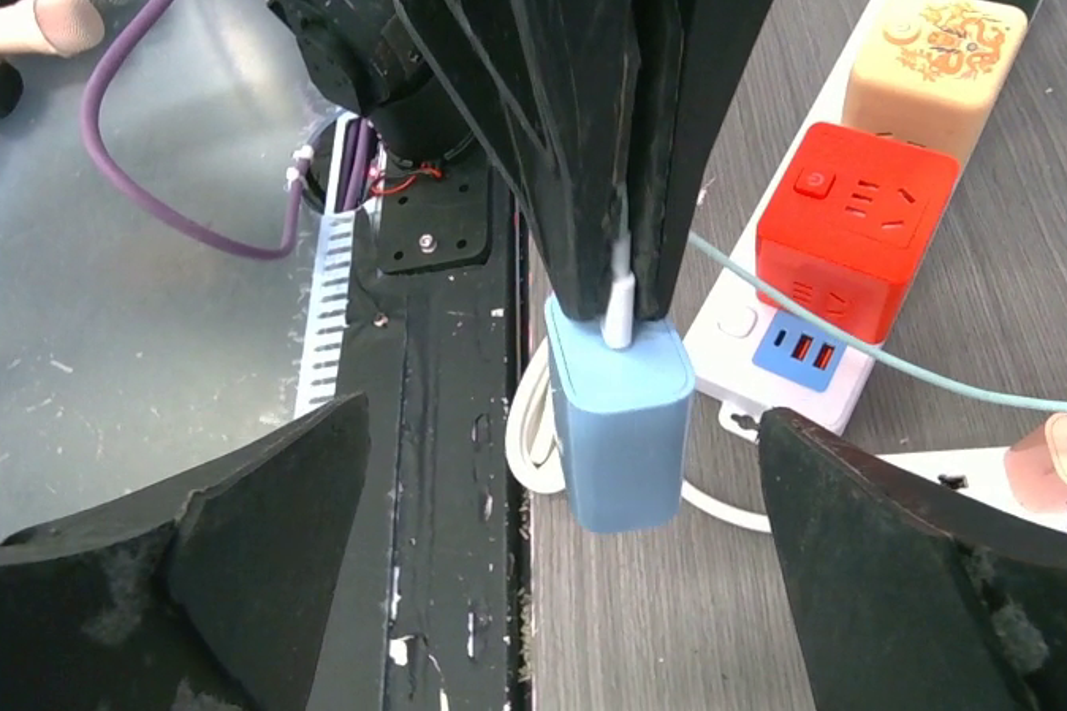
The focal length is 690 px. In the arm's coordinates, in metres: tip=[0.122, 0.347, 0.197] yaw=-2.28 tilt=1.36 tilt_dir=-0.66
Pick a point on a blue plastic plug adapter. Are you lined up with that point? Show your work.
Blue plastic plug adapter: pixel (619, 391)
Going straight down, the gripper lands at: (561, 415)
Offset right in the picture ≈ 0.015 m
Offset up in the picture ≈ -0.003 m
Picture right, in the arm's axes = (cos(yaw), sin(yaw)) = (cos(-2.28), sin(-2.28)) = (-0.651, -0.759)
Picture up, in the arm's axes = (-sin(yaw), cos(yaw)) = (0.759, -0.651)
Move = offset right × picture right + offset up × picture up = 0.015 × (-0.651, -0.759) + (-0.003) × (0.759, -0.651) = (-0.012, -0.009) m
Goal = tip + move = (0.122, 0.347) + (-0.012, -0.009) = (0.110, 0.338) m
Distance to move = √((-0.012)² + (-0.009)²) = 0.015 m
Lined up (within 0.02 m)? 0.015 < 0.02, so yes
